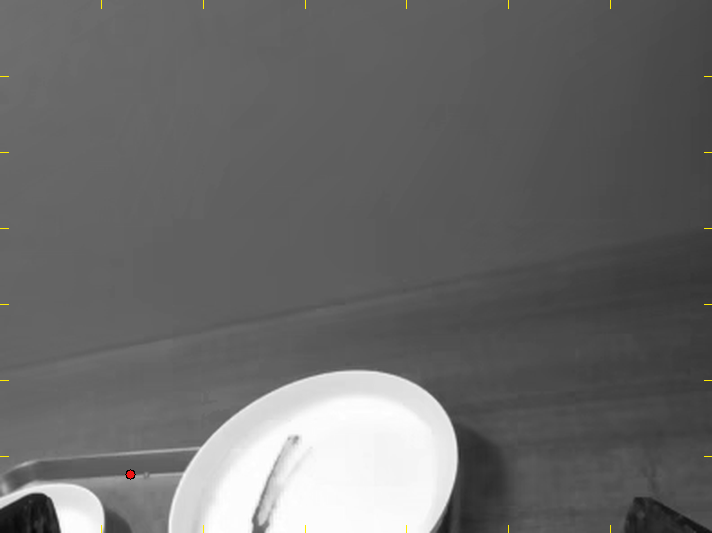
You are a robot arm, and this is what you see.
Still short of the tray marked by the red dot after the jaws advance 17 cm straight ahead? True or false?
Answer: true
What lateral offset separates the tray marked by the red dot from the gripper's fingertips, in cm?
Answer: left: 16.9 cm
